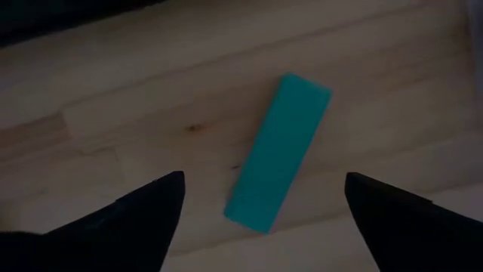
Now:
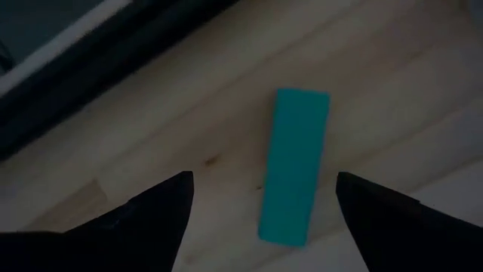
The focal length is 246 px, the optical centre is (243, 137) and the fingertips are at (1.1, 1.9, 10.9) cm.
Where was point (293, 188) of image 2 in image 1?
[272, 176]
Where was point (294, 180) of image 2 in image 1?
[275, 168]
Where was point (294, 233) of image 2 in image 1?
[261, 220]
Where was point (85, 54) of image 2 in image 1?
out of view
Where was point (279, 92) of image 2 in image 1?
[285, 77]
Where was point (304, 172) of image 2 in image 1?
[287, 163]
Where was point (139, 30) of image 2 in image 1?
out of view
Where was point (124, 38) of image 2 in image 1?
out of view
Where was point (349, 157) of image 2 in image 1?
[332, 158]
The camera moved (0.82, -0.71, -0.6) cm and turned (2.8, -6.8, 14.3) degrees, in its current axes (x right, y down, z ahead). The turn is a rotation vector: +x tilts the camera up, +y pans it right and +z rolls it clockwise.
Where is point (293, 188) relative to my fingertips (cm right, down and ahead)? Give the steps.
In image 1: (272, 176)
Lens distortion: small
Without the rotation = (272, 176) rotated by (-2.8, 6.8, -14.3) degrees = (313, 177)
Shift in x = 313 - 293 = 20 px
Pixels from centre = 313 - 243 = 70 px
Depth = (focal length * move right - pixels from centre * move ahead) / shift = (246 * 0.82 - 70 * (-0.6)) / 20 = (201.72 - (-42)) / 20 = 243.72 / 20 = 12.2 cm
Right of the camera = (x - centre x) * depth / focal length = (293 - 243) * 12.2 / 246 = 2.5 cm
Down from the camera = (y - centre y) * depth / focal length = (188 - 137) * 12.2 / 246 = 2.5 cm
Offset = (right, down, depth) - fingertips = (2.5, 2.5, 12.2) - (1.1, 1.9, 10.9) = (1.4, 0.6, 1.3) cm
If I closed now, would that point be between the fingertips? maybe
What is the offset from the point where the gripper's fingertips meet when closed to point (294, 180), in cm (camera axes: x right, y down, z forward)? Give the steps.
In image 1: (275, 168)
Lens distortion: small
Without the rotation = (275, 168) rotated by (-2.8, 6.8, -14.3) degrees = (314, 168)
Shift in x = 314 - 294 = 20 px
Pixels from centre = 314 - 243 = 71 px
Depth = (focal length * move right - pixels from centre * move ahead) / shift = (246 * 0.82 - 71 * (-0.6)) / 20 = (201.72 - (-42.6)) / 20 = 244.32 / 20 = 12.2 cm
Right of the camera = (x - centre x) * depth / focal length = (294 - 243) * 12.2 / 246 = 2.5 cm
Down from the camera = (y - centre y) * depth / focal length = (180 - 137) * 12.2 / 246 = 2.1 cm
Offset = (right, down, depth) - fingertips = (2.5, 2.1, 12.2) - (1.1, 1.9, 10.9) = (1.4, 0.2, 1.3) cm
If I closed now, would that point be between the fingertips? maybe
